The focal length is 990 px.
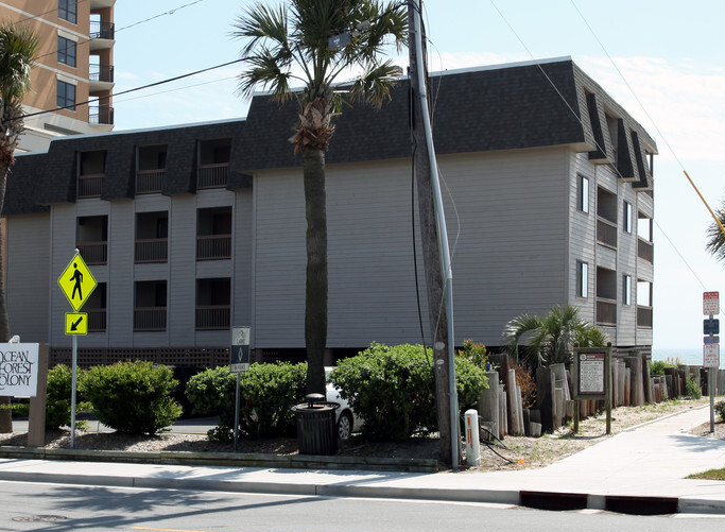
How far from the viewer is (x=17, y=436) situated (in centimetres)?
2060

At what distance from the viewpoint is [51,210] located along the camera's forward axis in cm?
3828

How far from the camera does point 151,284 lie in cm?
3818

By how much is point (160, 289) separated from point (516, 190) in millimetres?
15539

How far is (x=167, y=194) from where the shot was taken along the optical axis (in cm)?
3578

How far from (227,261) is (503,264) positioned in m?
10.6

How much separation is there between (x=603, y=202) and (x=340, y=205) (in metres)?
9.68

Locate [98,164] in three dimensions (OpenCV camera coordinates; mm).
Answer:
(-10427, -4020, 38940)

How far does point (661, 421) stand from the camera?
25.2m

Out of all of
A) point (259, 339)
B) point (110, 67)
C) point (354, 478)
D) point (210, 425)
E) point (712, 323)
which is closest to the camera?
point (354, 478)

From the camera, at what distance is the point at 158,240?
1438 inches

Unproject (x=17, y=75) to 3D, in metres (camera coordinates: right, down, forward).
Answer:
(-7.81, -4.30, 22.30)

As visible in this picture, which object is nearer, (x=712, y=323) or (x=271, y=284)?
(x=712, y=323)

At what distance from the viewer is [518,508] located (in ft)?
42.7

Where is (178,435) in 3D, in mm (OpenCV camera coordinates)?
(-3808, 3522, 20534)

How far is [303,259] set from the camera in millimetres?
32428

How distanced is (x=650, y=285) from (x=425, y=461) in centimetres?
2723

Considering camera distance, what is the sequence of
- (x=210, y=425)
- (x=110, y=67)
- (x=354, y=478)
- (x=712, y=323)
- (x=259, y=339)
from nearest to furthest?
(x=354, y=478), (x=712, y=323), (x=210, y=425), (x=259, y=339), (x=110, y=67)

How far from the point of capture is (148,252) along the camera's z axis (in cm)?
3671

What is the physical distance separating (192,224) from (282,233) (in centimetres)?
459

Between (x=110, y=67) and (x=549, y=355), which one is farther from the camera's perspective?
(x=110, y=67)

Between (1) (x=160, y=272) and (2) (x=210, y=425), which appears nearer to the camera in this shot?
(2) (x=210, y=425)

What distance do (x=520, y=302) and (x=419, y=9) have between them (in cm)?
1403
